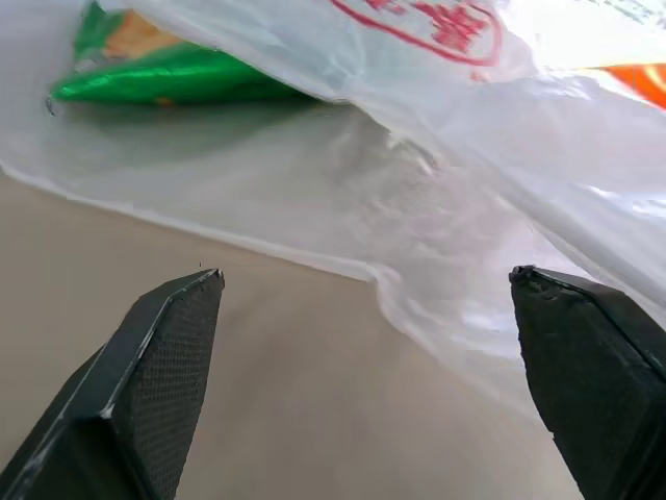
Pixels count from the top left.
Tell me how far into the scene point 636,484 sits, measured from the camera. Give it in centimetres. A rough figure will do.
6 centimetres
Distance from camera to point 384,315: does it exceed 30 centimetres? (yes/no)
no
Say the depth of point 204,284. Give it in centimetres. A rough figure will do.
9 centimetres
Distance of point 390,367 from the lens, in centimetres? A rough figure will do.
12 centimetres
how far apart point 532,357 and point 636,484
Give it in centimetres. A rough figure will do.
3 centimetres
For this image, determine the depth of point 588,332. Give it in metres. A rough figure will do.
0.07 metres
